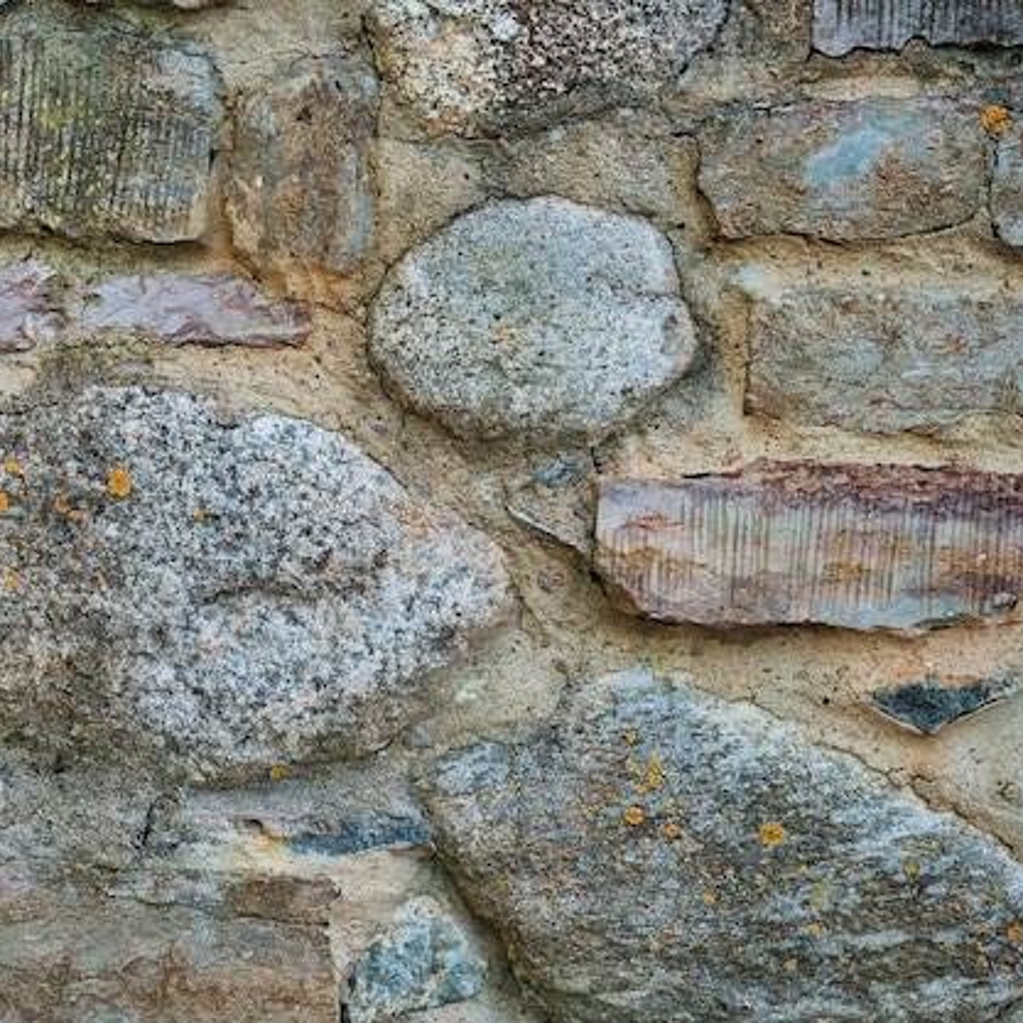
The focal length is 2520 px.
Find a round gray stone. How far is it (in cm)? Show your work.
Location: (533, 322)
Endpoints: (371, 337), (688, 310)
Apparent size = sqrt((688 - 371)^2 + (337 - 310)^2) = 318 px
Actual size: about 18.0 cm
Depth = focal length * actual size / apparent size = 2520 * 18.0 / 318 = 142.6 cm
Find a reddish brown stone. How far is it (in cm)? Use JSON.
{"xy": [825, 548], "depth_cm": 143.1}
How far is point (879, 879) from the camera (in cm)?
144.7
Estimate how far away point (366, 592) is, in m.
1.435
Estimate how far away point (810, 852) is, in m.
1.447
